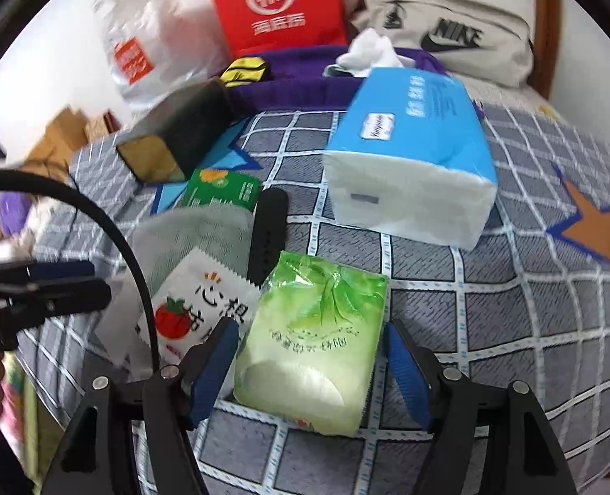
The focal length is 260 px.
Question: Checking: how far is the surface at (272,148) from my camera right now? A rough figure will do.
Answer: Approximately 0.22m

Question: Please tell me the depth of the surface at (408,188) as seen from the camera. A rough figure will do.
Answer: Approximately 0.11m

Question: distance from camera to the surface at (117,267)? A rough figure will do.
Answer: Approximately 0.18m

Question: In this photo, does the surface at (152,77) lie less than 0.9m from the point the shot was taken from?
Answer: Yes

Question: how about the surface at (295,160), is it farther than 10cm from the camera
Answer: Yes

